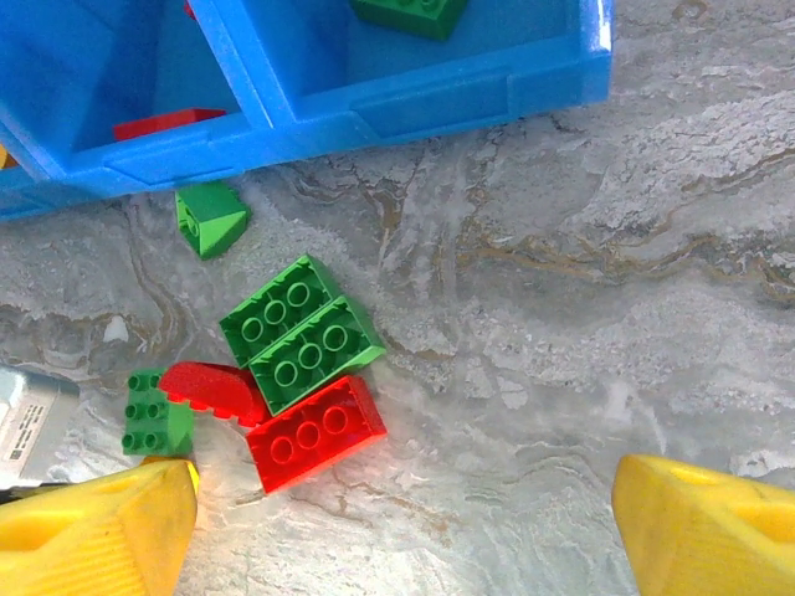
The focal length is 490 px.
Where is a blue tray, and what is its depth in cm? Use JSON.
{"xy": [307, 80], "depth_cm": 24.3}
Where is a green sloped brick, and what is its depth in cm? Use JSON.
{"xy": [338, 342], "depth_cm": 24.7}
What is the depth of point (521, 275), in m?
0.238
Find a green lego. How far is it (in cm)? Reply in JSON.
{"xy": [211, 211], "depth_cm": 27.9}
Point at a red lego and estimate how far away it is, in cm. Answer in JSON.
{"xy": [336, 422], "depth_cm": 23.4}
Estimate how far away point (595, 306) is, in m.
0.224
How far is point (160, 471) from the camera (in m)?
0.084
